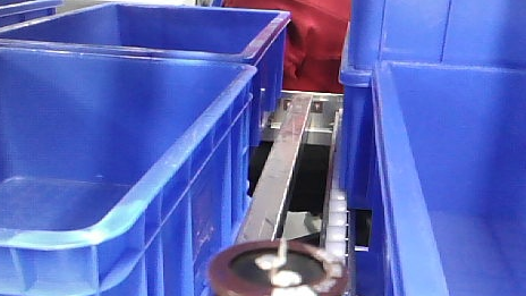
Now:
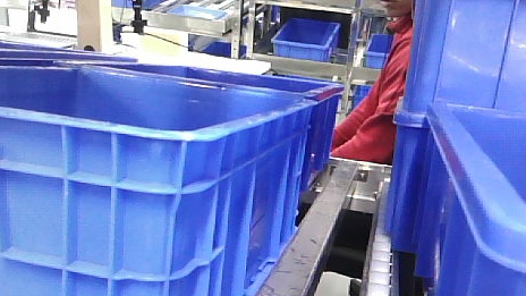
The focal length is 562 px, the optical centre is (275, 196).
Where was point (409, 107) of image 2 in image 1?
[355, 61]
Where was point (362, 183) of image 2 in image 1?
[317, 114]
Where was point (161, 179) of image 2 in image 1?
[76, 277]
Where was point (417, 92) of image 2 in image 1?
[362, 44]
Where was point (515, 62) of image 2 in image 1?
[462, 3]
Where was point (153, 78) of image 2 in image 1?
[76, 52]
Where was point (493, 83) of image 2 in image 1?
[440, 31]
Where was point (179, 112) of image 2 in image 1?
[109, 89]
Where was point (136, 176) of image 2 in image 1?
[48, 276]
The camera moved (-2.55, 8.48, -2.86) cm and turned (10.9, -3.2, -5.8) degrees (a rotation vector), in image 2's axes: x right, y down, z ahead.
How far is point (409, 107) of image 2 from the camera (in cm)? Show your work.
Same point in image 1: (355, 61)
Lens distortion: small
Without the rotation = (355, 61) rotated by (-10.9, 3.2, 5.8) degrees = (393, 180)
Parallax in y = 180 − 107 = 73 px
Pixels from centre = 180 − 196 = -16 px
Depth = (focal length × move down − pixels from centre × move ahead) / parallax = (562 × 8.48 − (-16) × (-2.86)) / 73 = (4765.76 − 45.76) / 73 = 4720 / 73 = 64.7 cm
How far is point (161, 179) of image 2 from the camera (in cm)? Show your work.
Same point in image 1: (76, 277)
Lens distortion: small
Without the rotation = (76, 277) rotated by (-10.9, 3.2, 5.8) degrees = (90, 368)
Parallax in y = 368 − 179 = 189 px
Pixels from centre = 368 − 196 = 172 px
Depth = (focal length × move down − pixels from centre × move ahead) / parallax = (562 × 8.48 − 172 × (-2.86)) / 189 = (4765.76 − (-491.92)) / 189 = 5257.68 / 189 = 27.8 cm
